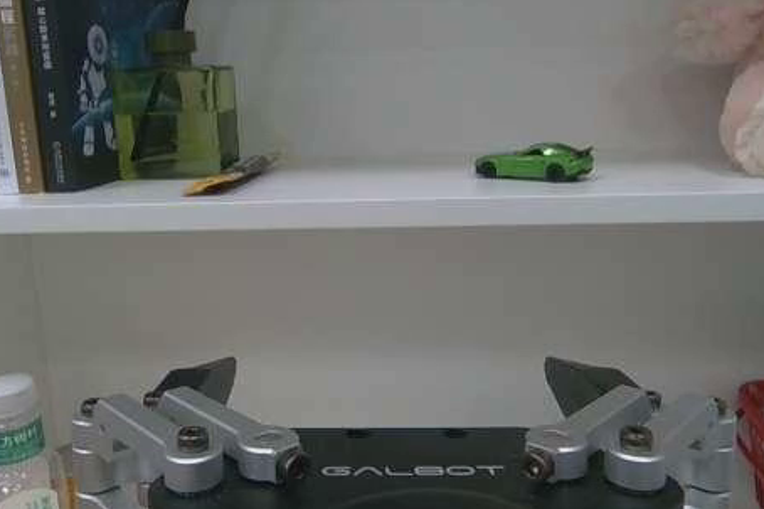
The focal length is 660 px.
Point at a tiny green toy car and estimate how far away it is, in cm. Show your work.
Position in the image: (535, 162)
Endpoints: (475, 162), (594, 162)
Apparent size = 594 - 475 = 119 px
Actual size: about 8.1 cm
Depth = focal length * actual size / apparent size = 660 * 8.1 / 119 = 44.9 cm
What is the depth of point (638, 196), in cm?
39.7
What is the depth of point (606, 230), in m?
0.642
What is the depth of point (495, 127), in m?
0.629
